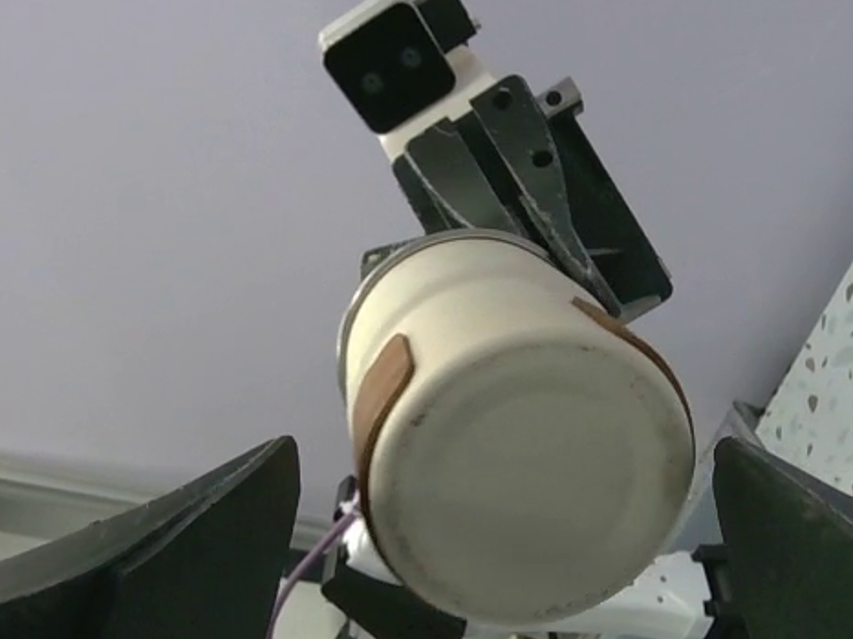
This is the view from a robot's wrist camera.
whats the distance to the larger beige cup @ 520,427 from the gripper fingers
around 0.8 in
